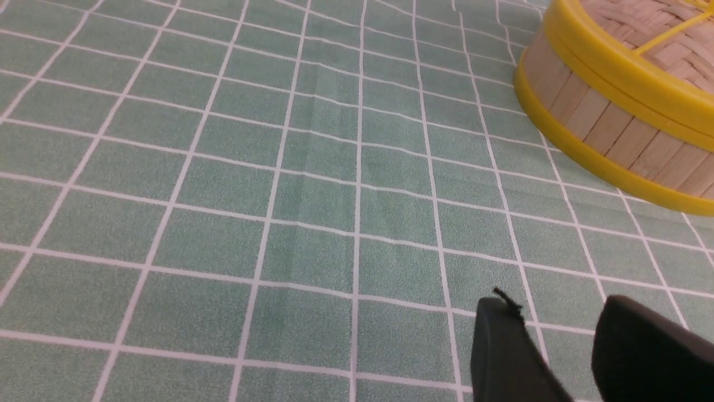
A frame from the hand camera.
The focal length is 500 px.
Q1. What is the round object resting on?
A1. The green checked surface

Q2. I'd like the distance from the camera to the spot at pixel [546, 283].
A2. about 28.3 centimetres

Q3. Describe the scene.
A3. A green surface with a grid of pale lines fills most of the view. A round, woven container with yellow bands is partly visible at the upper right. Dark gripper fingers show at the lower right edge.

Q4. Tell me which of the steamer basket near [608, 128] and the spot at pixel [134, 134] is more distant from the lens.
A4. the steamer basket near [608, 128]

